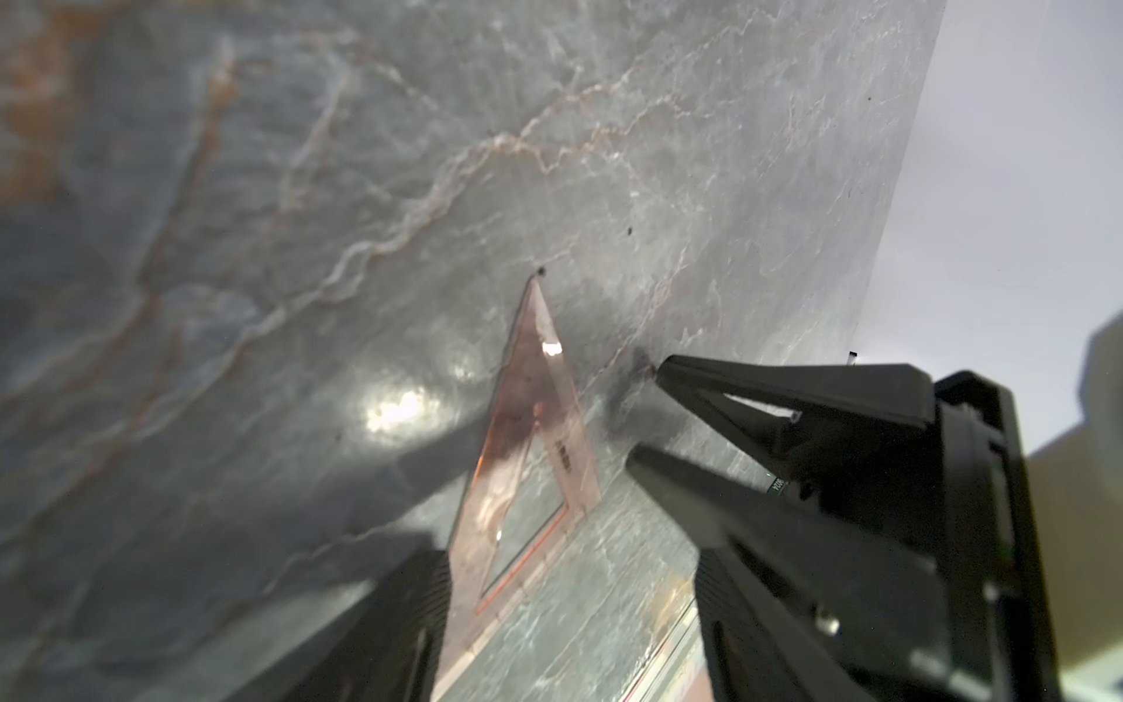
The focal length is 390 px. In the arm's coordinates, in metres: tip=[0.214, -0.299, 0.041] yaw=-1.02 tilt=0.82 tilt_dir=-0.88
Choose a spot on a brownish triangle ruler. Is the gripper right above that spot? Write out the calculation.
Brownish triangle ruler: pixel (527, 450)
Where the gripper would land: (504, 517)
Gap right in the image ≈ 0.009 m
Gap up in the image ≈ 0.016 m
Image right, in the arm's axes = (cos(yaw), sin(yaw)) = (cos(-1.02), sin(-1.02)) = (0.523, -0.852)
Image up, in the arm's axes = (-sin(yaw), cos(yaw)) = (0.852, 0.523)
Move = gap right × image right + gap up × image up = 0.009 × (0.523, -0.852) + 0.016 × (0.852, 0.523) = (0.018, 0.001) m
Goal = tip + move = (0.214, -0.299) + (0.018, 0.001) = (0.232, -0.298) m
Length of the move = √(0.018² + 0.001²) = 0.018 m
Lined up (within 0.02 m)? 0.018 < 0.02, so yes
